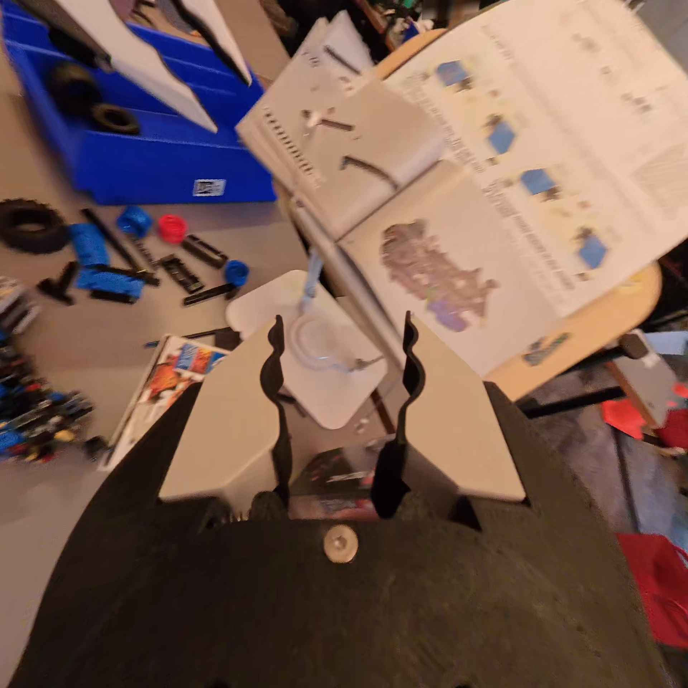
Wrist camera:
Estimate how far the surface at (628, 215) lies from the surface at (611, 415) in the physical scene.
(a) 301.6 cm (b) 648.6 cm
a
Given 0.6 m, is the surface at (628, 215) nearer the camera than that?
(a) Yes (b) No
a
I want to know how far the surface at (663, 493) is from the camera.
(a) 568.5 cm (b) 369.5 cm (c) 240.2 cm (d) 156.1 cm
c
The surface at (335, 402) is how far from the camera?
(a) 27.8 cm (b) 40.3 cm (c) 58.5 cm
b
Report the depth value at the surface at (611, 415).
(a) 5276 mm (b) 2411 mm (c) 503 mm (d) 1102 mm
b
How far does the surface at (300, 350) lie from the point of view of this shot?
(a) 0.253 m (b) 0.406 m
b
